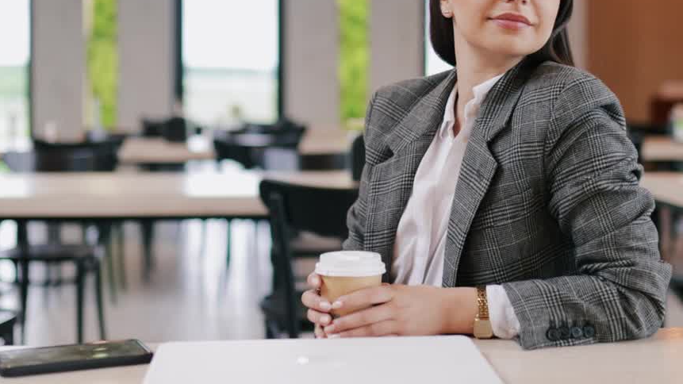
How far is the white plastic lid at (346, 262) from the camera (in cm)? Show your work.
Edges: (315, 264), (385, 264)
True span ≈ 8.5 cm
Span in the image = 385 - 315 = 70 px
Focal length ≈ 1020 px
Distance from the camera = focal length * true span / span in the image = 1020 * 8.5 / 70 = 123.9 cm
